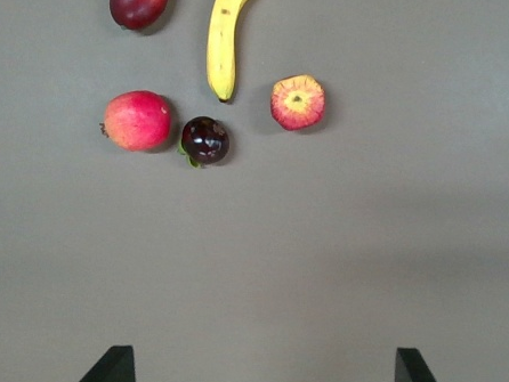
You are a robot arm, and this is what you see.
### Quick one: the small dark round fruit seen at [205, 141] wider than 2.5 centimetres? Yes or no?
yes

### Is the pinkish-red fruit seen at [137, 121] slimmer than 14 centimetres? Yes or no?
yes

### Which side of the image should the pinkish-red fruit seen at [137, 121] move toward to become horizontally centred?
right

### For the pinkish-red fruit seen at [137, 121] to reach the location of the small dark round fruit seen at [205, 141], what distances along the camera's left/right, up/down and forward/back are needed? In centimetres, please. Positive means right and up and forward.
7.9, -2.3, 1.5

